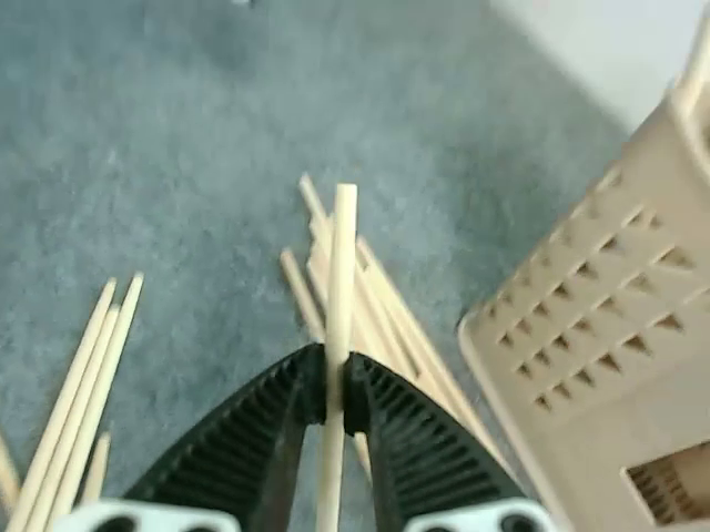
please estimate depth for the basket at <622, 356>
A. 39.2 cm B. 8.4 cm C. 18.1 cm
C
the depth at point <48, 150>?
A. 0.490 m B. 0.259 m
B
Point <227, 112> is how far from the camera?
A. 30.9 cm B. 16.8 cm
A
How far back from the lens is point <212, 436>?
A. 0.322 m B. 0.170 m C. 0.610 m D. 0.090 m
D
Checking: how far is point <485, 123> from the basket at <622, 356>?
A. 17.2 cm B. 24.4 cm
B
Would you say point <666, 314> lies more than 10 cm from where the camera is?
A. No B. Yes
B
